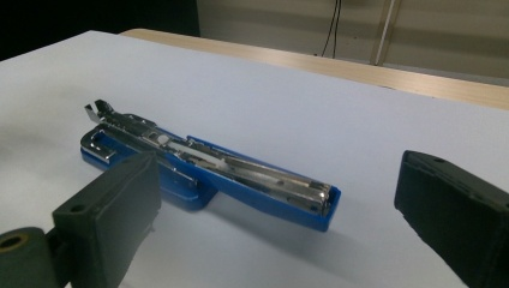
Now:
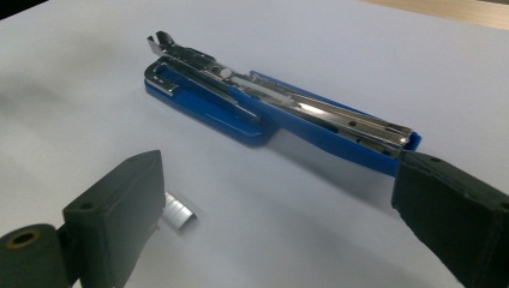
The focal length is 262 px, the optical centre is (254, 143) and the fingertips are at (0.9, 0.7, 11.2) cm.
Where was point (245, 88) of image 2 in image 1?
[181, 153]
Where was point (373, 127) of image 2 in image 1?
[299, 185]
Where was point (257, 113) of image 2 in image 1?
[194, 177]
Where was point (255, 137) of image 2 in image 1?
[193, 201]
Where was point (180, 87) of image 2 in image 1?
[118, 153]
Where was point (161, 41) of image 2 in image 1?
[100, 109]
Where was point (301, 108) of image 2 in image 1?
[234, 170]
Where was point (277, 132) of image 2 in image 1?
[215, 195]
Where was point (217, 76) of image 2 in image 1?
[155, 142]
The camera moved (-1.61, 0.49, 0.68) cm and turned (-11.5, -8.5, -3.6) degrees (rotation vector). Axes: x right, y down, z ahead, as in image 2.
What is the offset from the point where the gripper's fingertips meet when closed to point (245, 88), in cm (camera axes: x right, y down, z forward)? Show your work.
Same point in image 1: (181, 153)
Lens distortion: small
With the camera's turn undone = (181, 153) rotated by (11.5, 8.5, 3.6) degrees = (222, 97)
Disparity in x = 222 - 245 = -23 px
Pixels from centre = 222 - 254 = -32 px
Depth = (focal length * move right - pixels from centre * move ahead) / disparity = (262 * (-1.61) - (-32) * 0.68) / (-23) = (-421.82 - (-21.76)) / (-23) = -400.06 / (-23) = 17.4 cm
Right of the camera = (x - centre x) * depth / focal length = (245 - 254) * 17.4 / 262 = -0.6 cm
Down from the camera = (y - centre y) * depth / focal length = (88 - 143) * 17.4 / 262 = -3.7 cm
From the fingertips = (right, down, depth) - fingertips = (-0.6, -3.7, 17.4) - (0.9, 0.7, 11.2) = (-1.5, -4.4, 6.2) cm
Between the fingers? no
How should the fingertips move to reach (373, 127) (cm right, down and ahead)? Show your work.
Same point in image 1: (299, 185)
Lens distortion: small
With the camera's turn undone = (299, 185) rotated by (11.5, 8.5, 3.6) degrees = (338, 137)
Disparity in x = 338 - 373 = -35 px
Pixels from centre = 338 - 254 = 84 px
Depth = (focal length * move right - pixels from centre * move ahead) / disparity = (262 * (-1.61) - 84 * 0.68) / (-35) = (-421.82 - 57.12) / (-35) = -478.94 / (-35) = 13.7 cm
Right of the camera = (x - centre x) * depth / focal length = (373 - 254) * 13.7 / 262 = 6.2 cm
Down from the camera = (y - centre y) * depth / focal length = (127 - 143) * 13.7 / 262 = -0.8 cm
From the fingertips = (right, down, depth) - fingertips = (6.2, -0.8, 13.7) - (0.9, 0.7, 11.2) = (5.3, -1.5, 2.5) cm
Between the fingers? no
